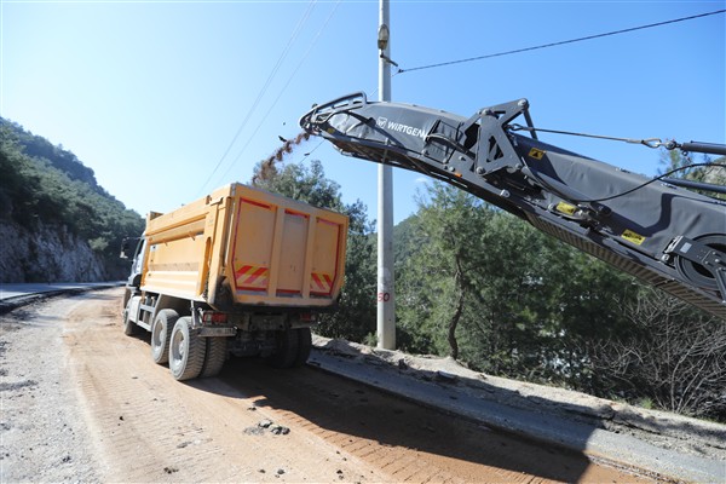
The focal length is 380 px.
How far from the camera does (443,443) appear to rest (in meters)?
4.01

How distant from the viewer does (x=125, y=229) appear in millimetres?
66188

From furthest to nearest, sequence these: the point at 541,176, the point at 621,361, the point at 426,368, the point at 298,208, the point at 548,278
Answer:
the point at 548,278 > the point at 621,361 > the point at 426,368 > the point at 298,208 > the point at 541,176

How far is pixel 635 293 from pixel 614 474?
8.95m

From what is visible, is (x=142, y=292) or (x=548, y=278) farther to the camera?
(x=548, y=278)

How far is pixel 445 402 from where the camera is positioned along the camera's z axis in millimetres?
5246

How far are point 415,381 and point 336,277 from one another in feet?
7.32

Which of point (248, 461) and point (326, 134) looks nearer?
point (248, 461)

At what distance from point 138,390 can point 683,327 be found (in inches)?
451

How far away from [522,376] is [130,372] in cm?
1030

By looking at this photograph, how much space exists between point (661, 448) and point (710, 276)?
257 cm

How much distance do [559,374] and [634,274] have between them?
954 cm

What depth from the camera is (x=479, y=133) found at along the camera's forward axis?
3.67m

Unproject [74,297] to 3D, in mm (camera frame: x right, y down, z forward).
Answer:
(-14855, 2834, 19312)

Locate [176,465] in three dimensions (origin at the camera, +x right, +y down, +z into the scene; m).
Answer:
(-1.62, 1.94, 3.25)

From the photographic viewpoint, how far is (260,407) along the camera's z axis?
484 centimetres

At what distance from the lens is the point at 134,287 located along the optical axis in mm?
9648

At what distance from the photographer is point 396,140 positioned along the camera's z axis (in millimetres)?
4352

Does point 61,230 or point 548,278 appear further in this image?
point 61,230

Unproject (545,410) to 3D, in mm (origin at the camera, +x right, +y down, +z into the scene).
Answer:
(2581, 2392, 5316)

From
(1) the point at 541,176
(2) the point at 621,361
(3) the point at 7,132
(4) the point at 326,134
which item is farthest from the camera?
(3) the point at 7,132

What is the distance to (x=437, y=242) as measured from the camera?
12328mm

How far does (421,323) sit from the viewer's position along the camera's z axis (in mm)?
13766
